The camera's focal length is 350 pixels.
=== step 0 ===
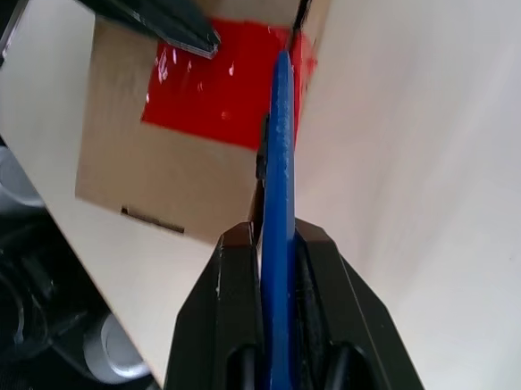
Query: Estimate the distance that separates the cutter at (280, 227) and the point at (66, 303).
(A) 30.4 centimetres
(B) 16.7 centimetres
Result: A
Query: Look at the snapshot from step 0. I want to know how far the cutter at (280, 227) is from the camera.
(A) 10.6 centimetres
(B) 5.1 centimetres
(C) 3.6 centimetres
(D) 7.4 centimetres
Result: D
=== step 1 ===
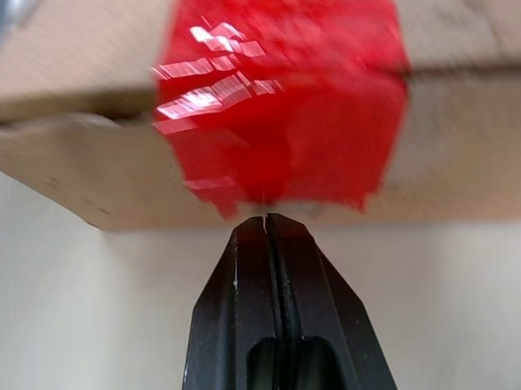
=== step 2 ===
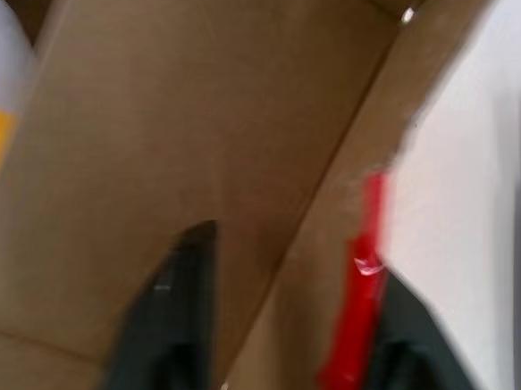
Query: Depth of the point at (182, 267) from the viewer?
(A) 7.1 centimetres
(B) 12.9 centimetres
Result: A
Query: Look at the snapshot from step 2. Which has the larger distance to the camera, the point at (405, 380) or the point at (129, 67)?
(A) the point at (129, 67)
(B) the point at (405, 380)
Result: A
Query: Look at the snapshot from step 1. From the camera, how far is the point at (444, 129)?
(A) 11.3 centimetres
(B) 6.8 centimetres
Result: B
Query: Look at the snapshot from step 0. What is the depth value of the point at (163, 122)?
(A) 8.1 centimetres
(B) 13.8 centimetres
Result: B
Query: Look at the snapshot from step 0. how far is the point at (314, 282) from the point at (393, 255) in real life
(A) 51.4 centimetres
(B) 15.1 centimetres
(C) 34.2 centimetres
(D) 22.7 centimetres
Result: B
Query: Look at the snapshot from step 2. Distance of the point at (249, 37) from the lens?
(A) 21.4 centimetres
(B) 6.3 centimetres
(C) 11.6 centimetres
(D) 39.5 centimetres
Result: C
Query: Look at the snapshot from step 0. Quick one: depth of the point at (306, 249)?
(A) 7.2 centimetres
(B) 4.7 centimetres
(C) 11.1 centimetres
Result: A
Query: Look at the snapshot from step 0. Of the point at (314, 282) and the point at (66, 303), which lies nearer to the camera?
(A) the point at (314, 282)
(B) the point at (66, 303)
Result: A
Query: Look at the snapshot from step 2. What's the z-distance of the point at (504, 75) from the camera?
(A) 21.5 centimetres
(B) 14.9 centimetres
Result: B
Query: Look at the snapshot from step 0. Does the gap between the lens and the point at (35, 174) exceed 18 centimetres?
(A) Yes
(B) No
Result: A
